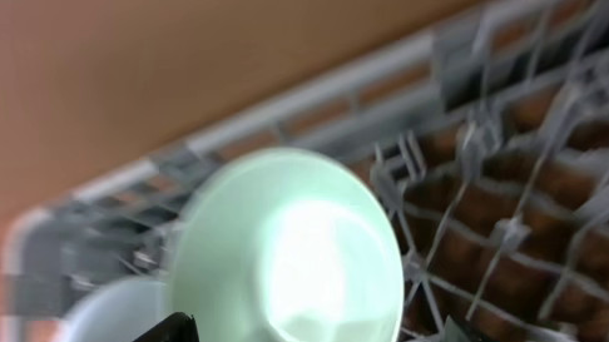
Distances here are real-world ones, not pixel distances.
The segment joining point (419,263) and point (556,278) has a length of 84mm.
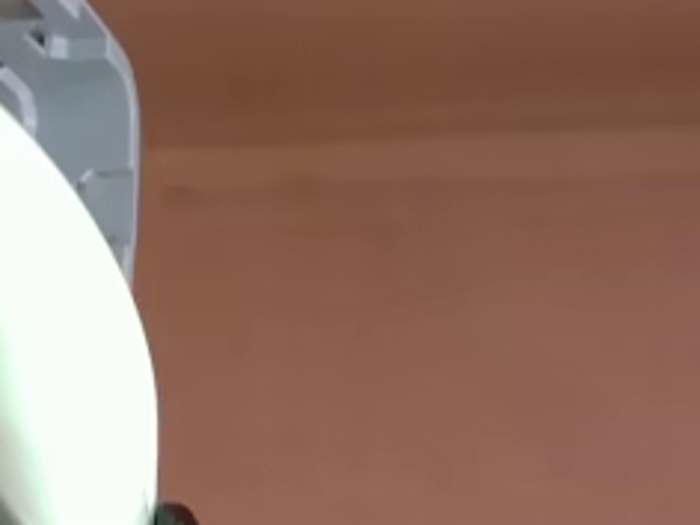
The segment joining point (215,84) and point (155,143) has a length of 94mm.
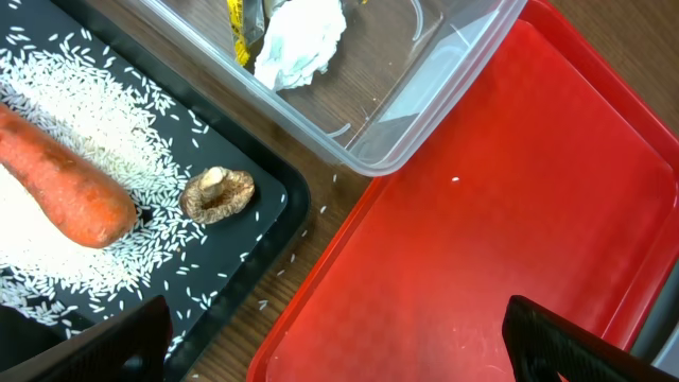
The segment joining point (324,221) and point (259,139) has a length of 78mm.
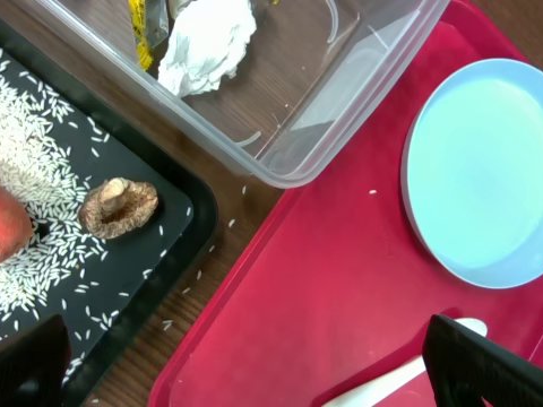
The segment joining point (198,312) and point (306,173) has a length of 139mm.
